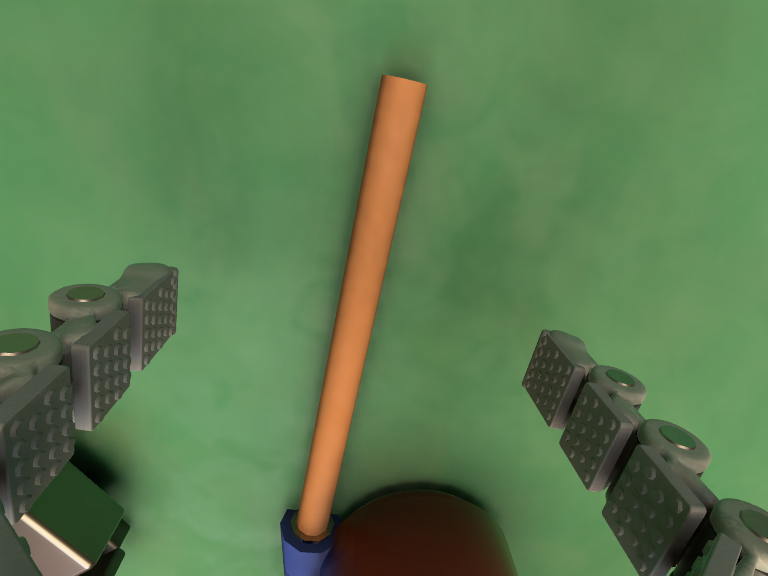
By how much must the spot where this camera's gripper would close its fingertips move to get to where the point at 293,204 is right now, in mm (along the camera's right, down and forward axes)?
(-28, -46, 28)

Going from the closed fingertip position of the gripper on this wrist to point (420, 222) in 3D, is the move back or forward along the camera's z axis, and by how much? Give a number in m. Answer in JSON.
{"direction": "forward", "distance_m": 0.034}

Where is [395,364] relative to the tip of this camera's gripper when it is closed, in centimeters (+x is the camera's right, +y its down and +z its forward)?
(1.2, 2.1, 5.9)

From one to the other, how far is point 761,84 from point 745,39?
0.060ft

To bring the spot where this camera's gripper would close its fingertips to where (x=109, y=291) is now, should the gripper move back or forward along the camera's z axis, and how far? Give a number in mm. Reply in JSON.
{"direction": "back", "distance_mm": 35}

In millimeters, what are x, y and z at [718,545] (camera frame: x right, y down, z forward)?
(58, 45, 79)

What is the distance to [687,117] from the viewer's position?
0.172m

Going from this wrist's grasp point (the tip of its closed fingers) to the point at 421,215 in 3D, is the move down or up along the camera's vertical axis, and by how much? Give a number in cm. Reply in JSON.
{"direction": "up", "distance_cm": 4.2}

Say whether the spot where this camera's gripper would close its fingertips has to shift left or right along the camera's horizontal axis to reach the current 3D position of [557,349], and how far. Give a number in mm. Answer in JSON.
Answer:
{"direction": "right", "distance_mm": 60}

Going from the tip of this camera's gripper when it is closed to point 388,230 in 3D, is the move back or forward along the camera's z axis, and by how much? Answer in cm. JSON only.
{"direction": "forward", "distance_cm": 2.0}

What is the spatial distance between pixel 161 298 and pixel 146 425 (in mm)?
115

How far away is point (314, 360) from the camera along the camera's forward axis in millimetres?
205

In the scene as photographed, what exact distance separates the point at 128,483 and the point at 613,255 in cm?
25.0

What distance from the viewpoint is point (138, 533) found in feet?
0.785

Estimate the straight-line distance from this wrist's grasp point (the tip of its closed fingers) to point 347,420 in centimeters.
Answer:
7.0

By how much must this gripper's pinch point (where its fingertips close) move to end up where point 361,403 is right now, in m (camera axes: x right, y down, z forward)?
(-0.004, 0.041, 0.066)

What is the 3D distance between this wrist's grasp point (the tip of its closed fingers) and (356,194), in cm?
5.7

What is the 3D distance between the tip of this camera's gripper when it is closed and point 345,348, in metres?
0.039

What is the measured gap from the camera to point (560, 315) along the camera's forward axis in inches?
7.96

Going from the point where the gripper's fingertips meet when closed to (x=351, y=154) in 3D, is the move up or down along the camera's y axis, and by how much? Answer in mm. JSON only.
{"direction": "up", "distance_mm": 63}
